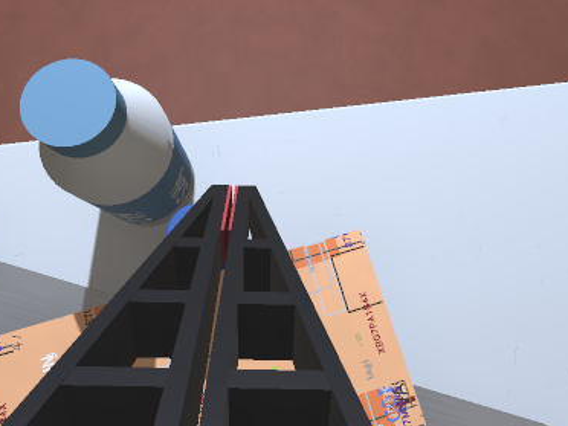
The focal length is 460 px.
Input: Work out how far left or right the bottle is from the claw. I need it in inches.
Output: Approximately 1.7 inches to the left.
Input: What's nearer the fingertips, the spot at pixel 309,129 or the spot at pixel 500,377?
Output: The spot at pixel 309,129, it's closer.
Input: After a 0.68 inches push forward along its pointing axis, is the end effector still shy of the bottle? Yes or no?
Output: Yes
